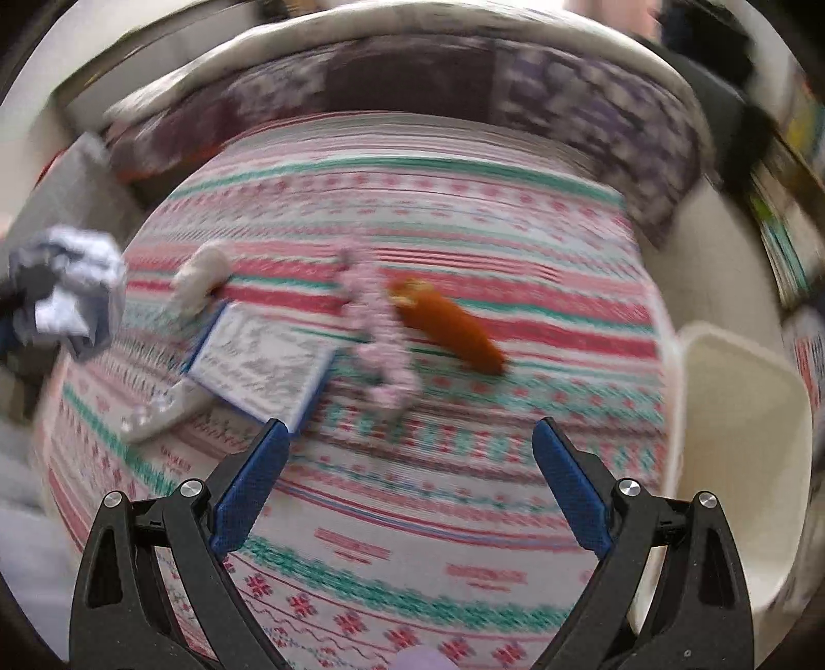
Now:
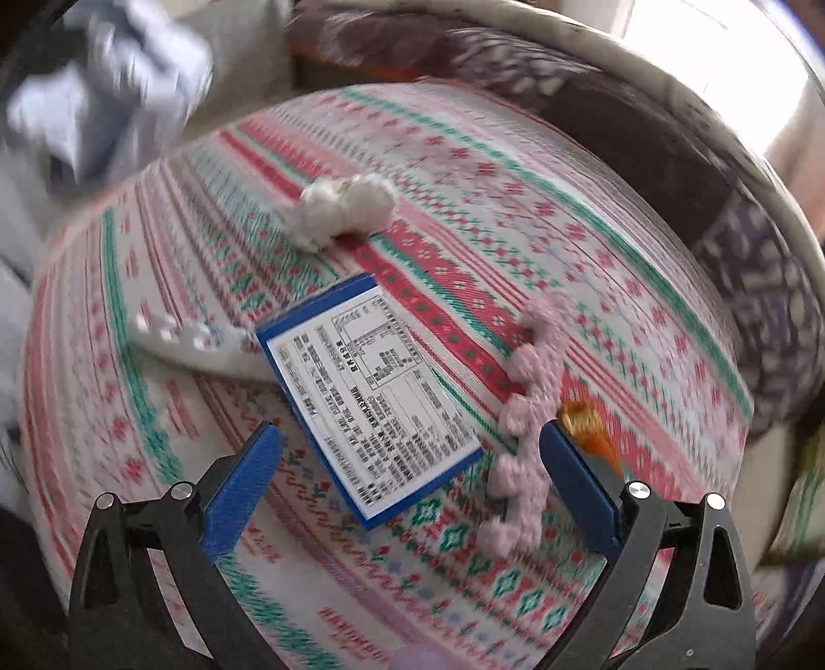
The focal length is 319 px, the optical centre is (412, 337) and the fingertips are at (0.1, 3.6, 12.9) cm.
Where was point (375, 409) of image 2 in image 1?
[260, 365]
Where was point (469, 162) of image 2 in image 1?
[270, 187]
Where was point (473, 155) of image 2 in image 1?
[270, 181]
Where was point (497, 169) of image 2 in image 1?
[290, 179]
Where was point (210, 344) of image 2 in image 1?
[168, 404]
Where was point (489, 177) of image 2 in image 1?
[287, 188]
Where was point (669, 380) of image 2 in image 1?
[489, 222]
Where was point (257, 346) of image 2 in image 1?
[191, 385]
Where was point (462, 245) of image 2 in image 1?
[285, 244]
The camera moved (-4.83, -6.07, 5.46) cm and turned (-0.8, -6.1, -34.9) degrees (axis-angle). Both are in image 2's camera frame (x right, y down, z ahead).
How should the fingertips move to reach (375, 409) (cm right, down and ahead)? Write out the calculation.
Same point in image 1: (260, 365)
Lens distortion: small
Without the rotation = (260, 365) rotated by (0.8, 6.1, 34.9) degrees = (310, 281)
Shift in y = 281 - 409 = -128 px
Pixels from centre = 281 - 337 = -56 px
Depth = (focal length * move down - pixels from centre * move ahead) / shift = (319 * (-6.07) - (-56) * 5.46) / (-128) = (-1936.33 - (-305.76)) / (-128) = -1630.57 / (-128) = 12.7 cm
Right of the camera = (x - centre x) * depth / focal length = (375 - 412) * 12.7 / 319 = -1.5 cm
Down from the camera = (y - centre y) * depth / focal length = (409 - 337) * 12.7 / 319 = 2.9 cm
From the fingertips = (right, down, depth) - fingertips = (-1.5, 2.9, 12.7) - (0.1, 3.6, 12.9) = (-1.6, -0.7, -0.2) cm
If I closed now, would that point be between the fingertips? yes
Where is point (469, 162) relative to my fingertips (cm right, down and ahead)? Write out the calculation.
Same point in image 1: (270, 187)
Lens distortion: too large to triangulate
Estimated depth ~ 22.6 cm
Right of the camera ~ 4.6 cm
Down from the camera ~ -14.1 cm
From the fingertips = (right, down, depth) - fingertips = (4.6, -14.1, 22.6) - (0.1, 3.6, 12.9) = (4.5, -17.7, 9.7) cm
If I closed now, would that point be between the fingertips? no
